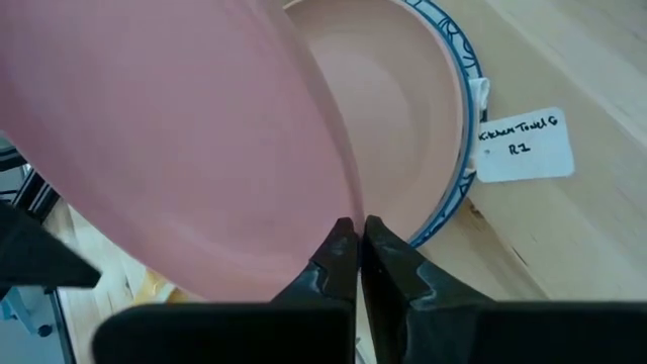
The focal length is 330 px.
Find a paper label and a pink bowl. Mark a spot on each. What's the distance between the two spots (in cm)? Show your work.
Paper label: pixel (524, 147), depth ≈ 18.1 cm
Pink bowl: pixel (389, 111), depth ≈ 23.3 cm
Gap in the image plane ≈ 7.2 cm
Depth gap = 23.3 - 18.1 = 5.2 cm
Distance = √(gap in the image plane² + depth gap²) = √(7.2² + 5.2²) = 8.9 cm
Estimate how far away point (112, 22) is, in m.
0.134
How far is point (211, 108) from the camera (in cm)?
13.8
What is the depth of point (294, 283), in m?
0.064
